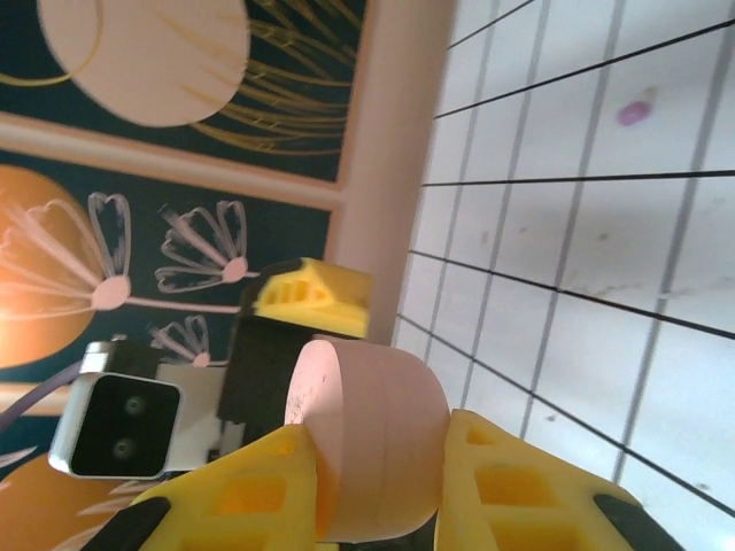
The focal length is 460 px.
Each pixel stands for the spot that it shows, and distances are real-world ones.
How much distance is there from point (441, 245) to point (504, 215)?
0.128 metres

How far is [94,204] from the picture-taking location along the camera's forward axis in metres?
0.615

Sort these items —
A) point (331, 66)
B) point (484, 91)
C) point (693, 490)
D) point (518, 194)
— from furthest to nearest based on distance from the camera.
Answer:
point (331, 66)
point (484, 91)
point (518, 194)
point (693, 490)

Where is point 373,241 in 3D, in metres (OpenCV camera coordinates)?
(0.011, -0.064, 0.748)

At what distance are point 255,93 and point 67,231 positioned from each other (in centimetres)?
32.4

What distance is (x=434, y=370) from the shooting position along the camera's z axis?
1.934 ft

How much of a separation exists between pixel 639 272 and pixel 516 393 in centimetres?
16.8

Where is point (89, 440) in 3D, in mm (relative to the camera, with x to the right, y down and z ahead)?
(-112, 64, 181)

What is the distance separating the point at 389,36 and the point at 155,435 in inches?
27.35

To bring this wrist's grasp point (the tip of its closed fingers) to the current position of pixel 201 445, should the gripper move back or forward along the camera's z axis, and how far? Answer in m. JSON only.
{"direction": "forward", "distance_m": 0.128}

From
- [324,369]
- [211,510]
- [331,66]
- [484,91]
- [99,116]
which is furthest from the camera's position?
[331,66]

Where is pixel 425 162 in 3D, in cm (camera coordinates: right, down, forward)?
(8.8, -17.7, 68.1)

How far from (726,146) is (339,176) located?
51.5cm

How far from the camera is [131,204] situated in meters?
0.630

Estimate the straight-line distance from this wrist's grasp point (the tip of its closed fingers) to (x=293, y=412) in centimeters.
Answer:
2.4

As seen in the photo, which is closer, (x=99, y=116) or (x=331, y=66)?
(x=99, y=116)

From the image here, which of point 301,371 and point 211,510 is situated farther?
point 301,371

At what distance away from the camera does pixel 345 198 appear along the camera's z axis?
0.725 m

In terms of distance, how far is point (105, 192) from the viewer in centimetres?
61.7

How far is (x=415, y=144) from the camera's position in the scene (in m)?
0.732

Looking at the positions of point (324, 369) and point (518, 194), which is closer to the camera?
point (324, 369)

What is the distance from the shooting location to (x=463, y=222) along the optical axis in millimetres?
567

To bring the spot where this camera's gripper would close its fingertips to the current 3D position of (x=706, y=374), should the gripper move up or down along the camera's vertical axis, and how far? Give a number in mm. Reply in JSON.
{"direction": "down", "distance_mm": 26}

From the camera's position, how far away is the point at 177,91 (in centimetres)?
62.9

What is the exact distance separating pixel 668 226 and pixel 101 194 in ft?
2.149

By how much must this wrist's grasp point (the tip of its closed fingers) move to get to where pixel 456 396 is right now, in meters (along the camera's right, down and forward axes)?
(0.103, 0.103, 0.442)

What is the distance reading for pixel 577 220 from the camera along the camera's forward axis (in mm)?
397
